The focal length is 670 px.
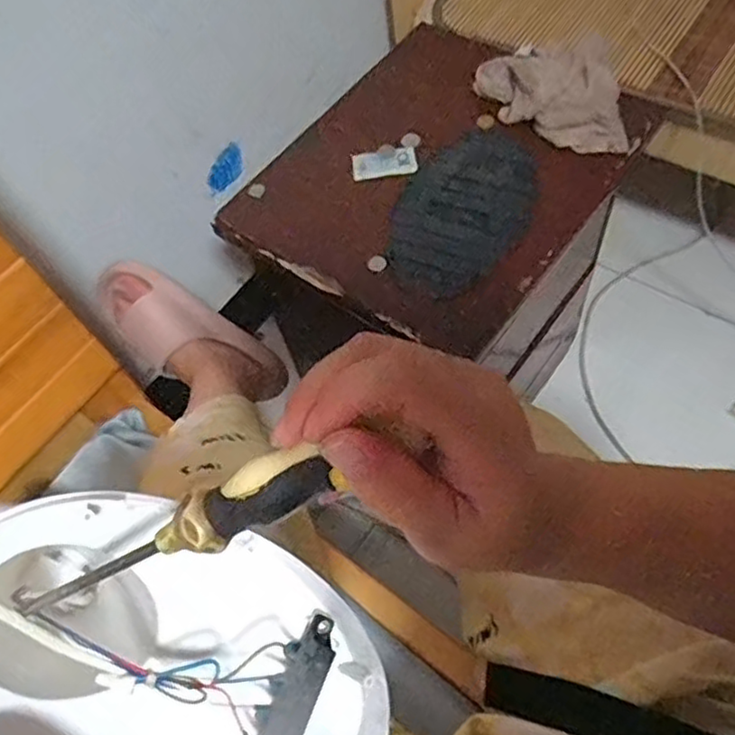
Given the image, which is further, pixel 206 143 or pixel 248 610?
pixel 206 143

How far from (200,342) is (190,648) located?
44.7 cm

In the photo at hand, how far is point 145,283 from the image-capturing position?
740 millimetres

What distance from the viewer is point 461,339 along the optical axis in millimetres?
642

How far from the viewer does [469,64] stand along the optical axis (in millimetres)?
747

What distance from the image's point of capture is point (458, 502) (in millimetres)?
229

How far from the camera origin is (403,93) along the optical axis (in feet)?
2.496

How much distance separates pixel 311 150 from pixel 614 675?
1.906 feet

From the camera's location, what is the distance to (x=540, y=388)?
1.054 meters

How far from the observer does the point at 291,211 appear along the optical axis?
70.1 cm

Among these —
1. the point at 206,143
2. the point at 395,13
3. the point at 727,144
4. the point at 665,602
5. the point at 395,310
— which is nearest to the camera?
the point at 665,602

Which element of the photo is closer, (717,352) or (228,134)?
(228,134)

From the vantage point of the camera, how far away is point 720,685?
0.414m

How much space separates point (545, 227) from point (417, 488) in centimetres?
50.4

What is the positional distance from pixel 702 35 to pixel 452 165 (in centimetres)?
50.0

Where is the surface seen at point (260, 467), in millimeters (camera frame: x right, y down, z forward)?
(-39, 36, 245)

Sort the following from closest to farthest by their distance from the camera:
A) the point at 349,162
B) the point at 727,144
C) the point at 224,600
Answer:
the point at 224,600, the point at 349,162, the point at 727,144

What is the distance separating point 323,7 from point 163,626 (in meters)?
0.900

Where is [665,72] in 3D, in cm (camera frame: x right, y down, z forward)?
(38.4, -38.1, 86.8)

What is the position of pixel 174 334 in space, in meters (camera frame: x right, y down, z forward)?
(-0.217, -0.037, 0.754)

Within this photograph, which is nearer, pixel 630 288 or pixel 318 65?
pixel 318 65

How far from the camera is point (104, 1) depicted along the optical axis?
724mm

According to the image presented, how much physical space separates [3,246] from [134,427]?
0.849 ft
